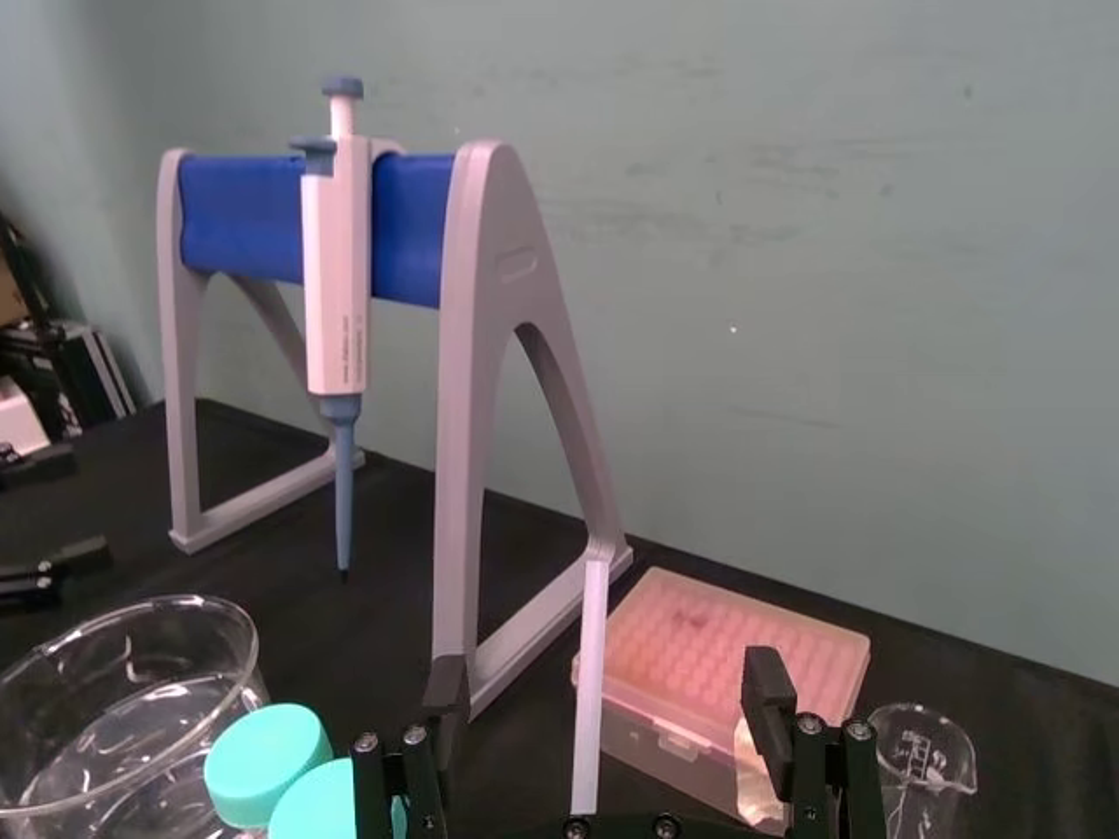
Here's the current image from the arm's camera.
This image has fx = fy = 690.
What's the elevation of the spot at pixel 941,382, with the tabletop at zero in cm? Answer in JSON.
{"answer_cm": 3.9}

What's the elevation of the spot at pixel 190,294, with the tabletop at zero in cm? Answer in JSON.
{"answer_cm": 18.2}

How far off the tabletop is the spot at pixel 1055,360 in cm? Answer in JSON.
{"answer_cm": 7.2}

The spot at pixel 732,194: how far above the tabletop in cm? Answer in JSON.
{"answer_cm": 19.1}

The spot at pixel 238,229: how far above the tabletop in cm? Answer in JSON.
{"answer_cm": 22.7}

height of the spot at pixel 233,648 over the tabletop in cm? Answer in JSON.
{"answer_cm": 10.0}

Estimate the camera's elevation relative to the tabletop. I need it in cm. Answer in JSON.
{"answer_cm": 29.2}

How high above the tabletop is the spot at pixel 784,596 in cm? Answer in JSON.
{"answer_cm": 0.0}

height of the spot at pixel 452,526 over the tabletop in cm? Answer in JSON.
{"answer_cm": 11.0}

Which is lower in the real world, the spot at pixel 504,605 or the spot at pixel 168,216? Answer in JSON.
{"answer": "spot at pixel 504,605"}

